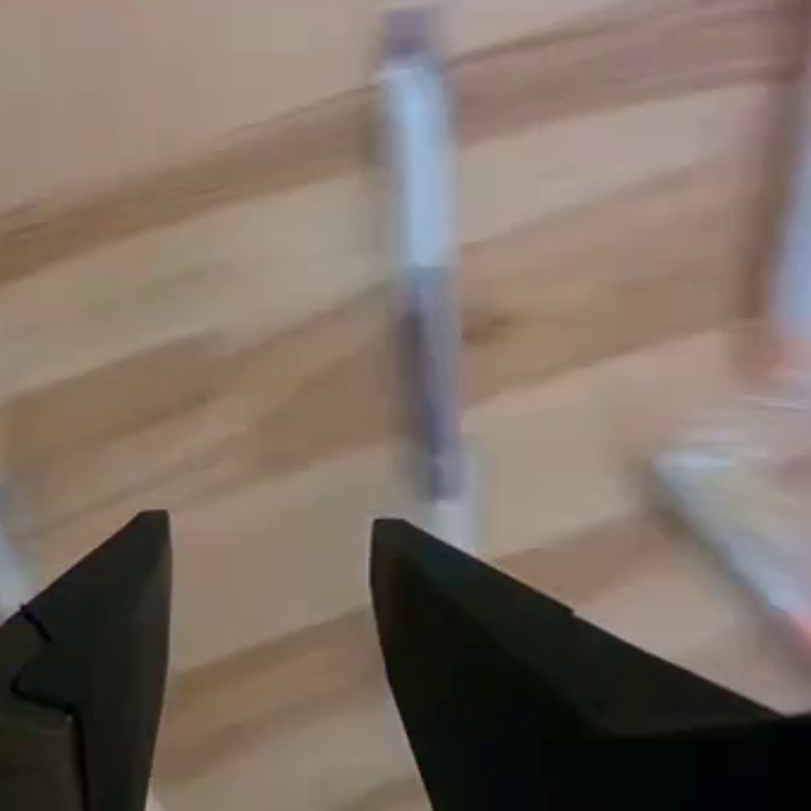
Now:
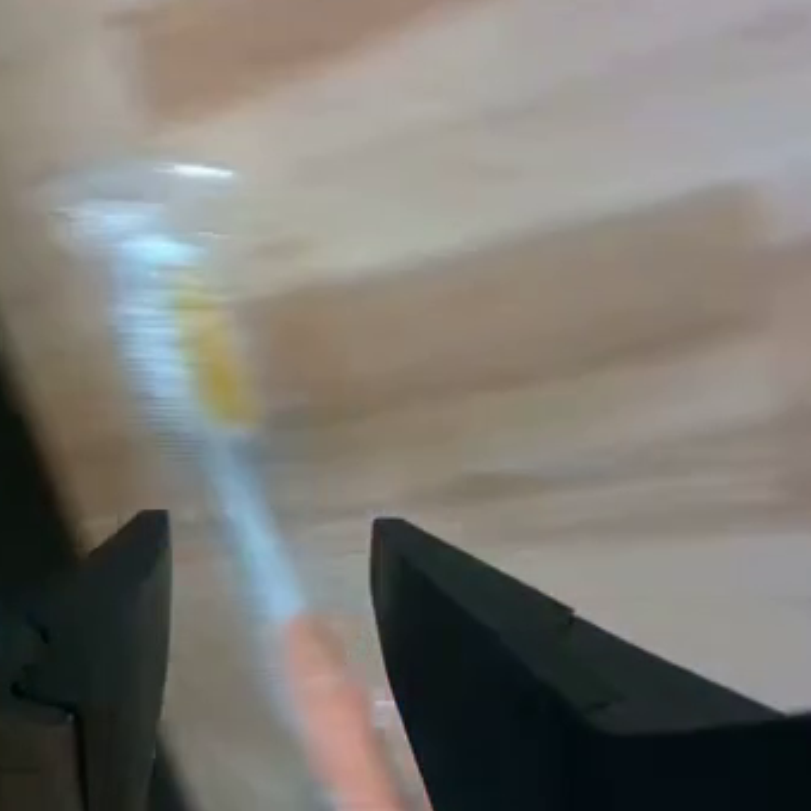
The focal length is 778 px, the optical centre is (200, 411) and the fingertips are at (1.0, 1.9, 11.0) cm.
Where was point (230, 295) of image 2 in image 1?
out of view
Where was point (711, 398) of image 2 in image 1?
[213, 426]
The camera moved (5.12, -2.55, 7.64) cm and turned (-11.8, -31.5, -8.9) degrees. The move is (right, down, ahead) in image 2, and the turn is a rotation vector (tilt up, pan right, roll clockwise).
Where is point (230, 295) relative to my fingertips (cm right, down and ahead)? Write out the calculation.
Match in image 1: out of view, so can't triangulate
Depth ~ 11.9 cm
Right of the camera = (x - centre x) * depth / focal length = (230 - 200) * 11.9 / 778 = 0.5 cm
Down from the camera = (y - centre y) * depth / focal length = (295 - 411) * 11.9 / 778 = -1.8 cm
Offset = (right, down, depth) - fingertips = (0.5, -1.8, 11.9) - (1.0, 1.9, 11.0) = (-0.5, -3.7, 0.9) cm
Between the fingers? no
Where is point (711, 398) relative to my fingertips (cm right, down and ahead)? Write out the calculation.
Match in image 1: (213, 426)
Lens distortion: small
Corrected for the turn = (213, 426) rotated by (11.8, 31.5, 8.9) degrees = (711, 289)
Shift in y = 289 - 398 = -109 px
Pixels from centre = 289 - 411 = -122 px
Depth = (focal length * move down - pixels from centre * move ahead) / shift = (778 * (-2.55) - (-122) * 7.64) / (-109) = (-1983.9 - (-932.08)) / (-109) = -1051.82 / (-109) = 9.6 cm
Right of the camera = (x - centre x) * depth / focal length = (711 - 200) * 9.6 / 778 = 6.3 cm
Down from the camera = (y - centre y) * depth / focal length = (398 - 411) * 9.6 / 778 = -0.2 cm
Offset = (right, down, depth) - fingertips = (6.3, -0.2, 9.6) - (1.0, 1.9, 11.0) = (5.3, -2.1, -1.4) cm
Between the fingers? no
